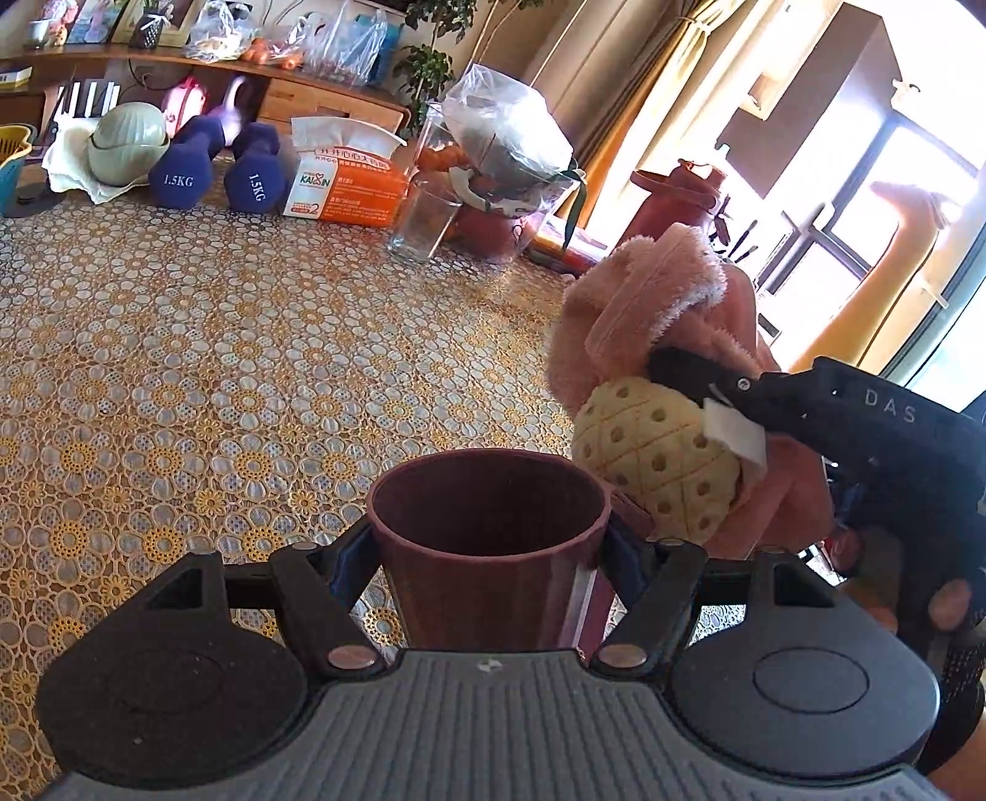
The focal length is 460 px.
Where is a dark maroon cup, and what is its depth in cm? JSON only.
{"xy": [486, 511], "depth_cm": 14.8}
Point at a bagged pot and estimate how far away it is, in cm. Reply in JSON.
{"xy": [506, 147], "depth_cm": 43.4}
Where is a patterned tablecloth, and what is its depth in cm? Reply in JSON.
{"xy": [215, 369], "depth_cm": 24.2}
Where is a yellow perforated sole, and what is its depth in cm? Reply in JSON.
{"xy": [659, 456], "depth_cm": 15.2}
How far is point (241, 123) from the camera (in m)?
1.165
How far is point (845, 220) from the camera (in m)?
2.037
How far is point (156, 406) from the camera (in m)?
0.202
